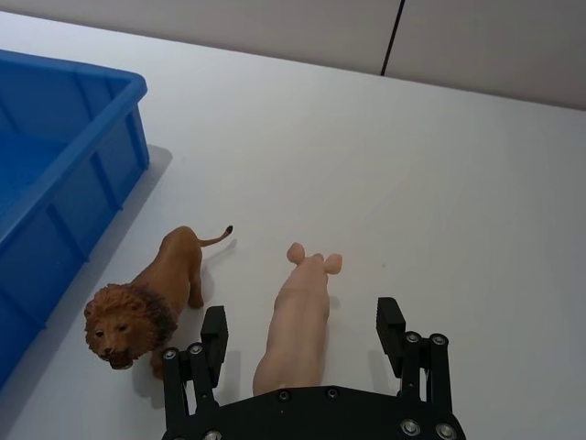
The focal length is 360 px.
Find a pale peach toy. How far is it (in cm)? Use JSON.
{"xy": [291, 364], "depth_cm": 16.7}
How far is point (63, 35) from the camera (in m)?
0.437
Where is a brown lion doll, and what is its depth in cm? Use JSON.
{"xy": [131, 318], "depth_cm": 14.4}
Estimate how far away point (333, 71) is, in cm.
43.8
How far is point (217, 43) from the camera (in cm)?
45.6
